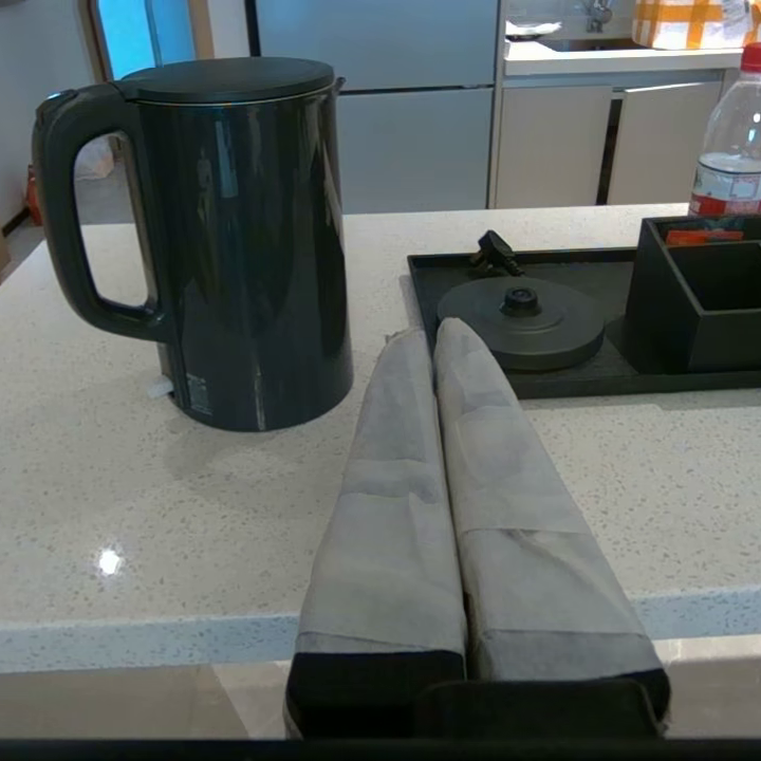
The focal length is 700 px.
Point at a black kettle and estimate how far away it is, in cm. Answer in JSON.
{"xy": [223, 119], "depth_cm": 38.5}
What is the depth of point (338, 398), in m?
0.523
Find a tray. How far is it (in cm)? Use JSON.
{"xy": [627, 371], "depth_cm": 55.0}
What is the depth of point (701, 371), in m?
0.528
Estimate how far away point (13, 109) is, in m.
3.813
